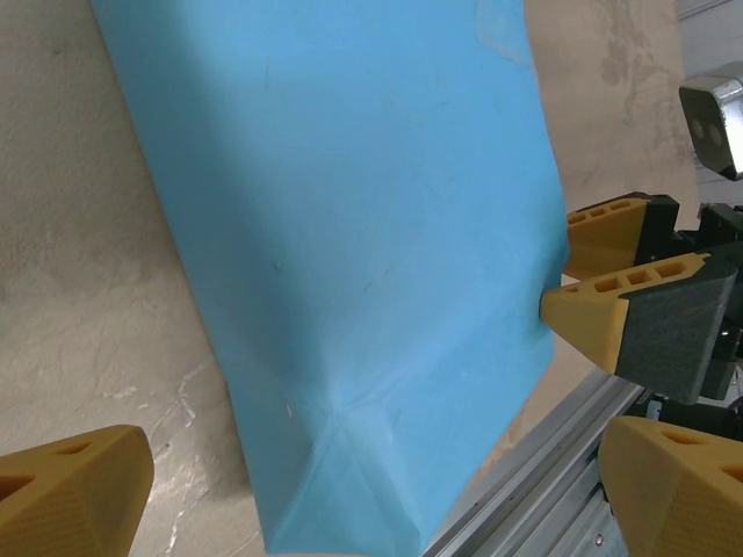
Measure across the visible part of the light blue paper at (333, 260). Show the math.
True size ≈ 16.1 cm
Opposite edges: (193, 291), (564, 211)
Size in the image = √((564 - 193)² + (291 - 211)²) = 380 px
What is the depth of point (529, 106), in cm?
18.8
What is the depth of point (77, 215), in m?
0.152
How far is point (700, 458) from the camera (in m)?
0.071
